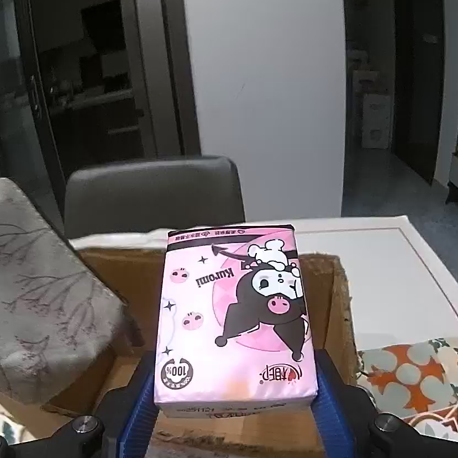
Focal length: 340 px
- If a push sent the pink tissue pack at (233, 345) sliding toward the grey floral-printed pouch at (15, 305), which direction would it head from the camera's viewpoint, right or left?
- Left.
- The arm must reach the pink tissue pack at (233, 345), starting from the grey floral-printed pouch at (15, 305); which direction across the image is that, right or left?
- Right.
